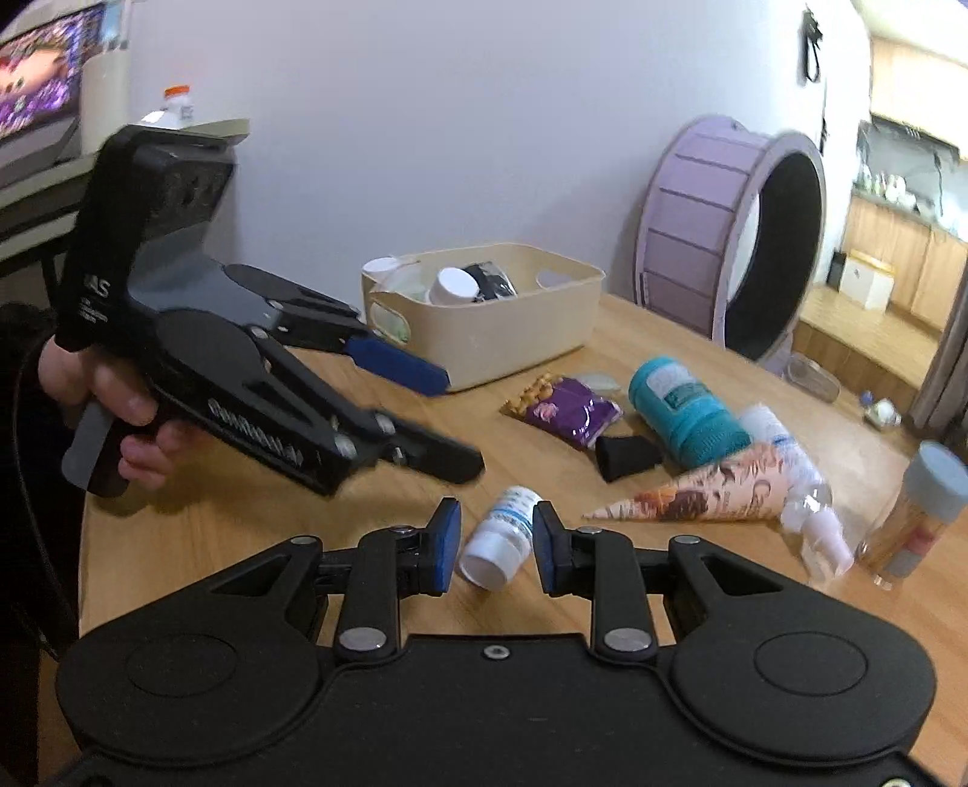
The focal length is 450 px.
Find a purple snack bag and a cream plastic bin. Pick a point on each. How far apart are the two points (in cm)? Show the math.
Purple snack bag: pixel (566, 408), depth ≈ 30.7 cm
Cream plastic bin: pixel (482, 342), depth ≈ 32.3 cm
Gap in the image plane ≈ 7.4 cm
Depth gap = 32.3 − 30.7 = 1.6 cm
Straight-line distance = √(gap in the image plane² + depth gap²) = √(7.4² + 1.6²) = 7.6 cm
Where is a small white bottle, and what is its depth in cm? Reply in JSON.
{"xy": [808, 512], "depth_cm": 21.2}
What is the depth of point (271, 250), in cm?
76.9
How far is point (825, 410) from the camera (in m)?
0.36
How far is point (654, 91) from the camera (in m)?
1.02
